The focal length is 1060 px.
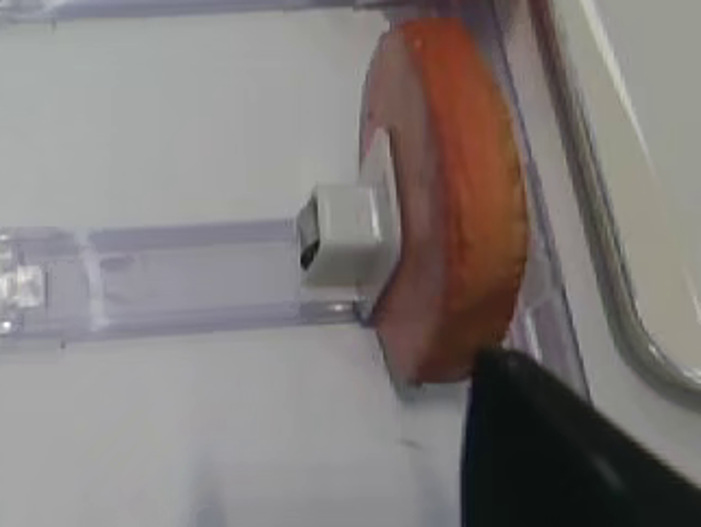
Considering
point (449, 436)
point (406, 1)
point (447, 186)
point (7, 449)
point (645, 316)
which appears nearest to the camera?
point (447, 186)

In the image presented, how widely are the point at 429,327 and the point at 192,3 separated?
0.526ft

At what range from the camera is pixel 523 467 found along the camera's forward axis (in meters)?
0.10

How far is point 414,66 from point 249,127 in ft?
0.32

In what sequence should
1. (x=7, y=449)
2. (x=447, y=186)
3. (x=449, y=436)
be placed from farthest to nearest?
1. (x=449, y=436)
2. (x=7, y=449)
3. (x=447, y=186)

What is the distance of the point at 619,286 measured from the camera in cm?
33.9

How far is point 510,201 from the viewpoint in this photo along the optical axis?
0.24 m

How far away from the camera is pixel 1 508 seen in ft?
0.96

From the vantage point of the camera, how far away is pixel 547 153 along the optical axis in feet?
1.17

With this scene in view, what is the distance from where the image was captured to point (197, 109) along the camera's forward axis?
34.5cm

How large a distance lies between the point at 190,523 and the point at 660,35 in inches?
8.98

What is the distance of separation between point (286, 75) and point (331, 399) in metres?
0.11

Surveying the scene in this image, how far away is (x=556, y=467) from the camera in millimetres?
97

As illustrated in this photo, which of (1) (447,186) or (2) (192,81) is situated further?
(2) (192,81)

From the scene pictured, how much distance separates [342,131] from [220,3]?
0.06 meters

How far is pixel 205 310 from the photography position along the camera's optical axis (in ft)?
1.05

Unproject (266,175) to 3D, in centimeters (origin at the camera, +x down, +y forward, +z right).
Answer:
(-2.8, 34.0, -2.7)

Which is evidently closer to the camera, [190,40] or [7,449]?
[7,449]

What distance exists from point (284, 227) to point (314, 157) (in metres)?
0.03

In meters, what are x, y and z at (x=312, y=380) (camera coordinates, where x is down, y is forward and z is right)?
(0.034, 0.319, -0.011)

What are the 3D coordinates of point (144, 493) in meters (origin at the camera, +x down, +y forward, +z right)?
(0.063, 0.300, -0.057)

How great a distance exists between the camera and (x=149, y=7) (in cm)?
35.5
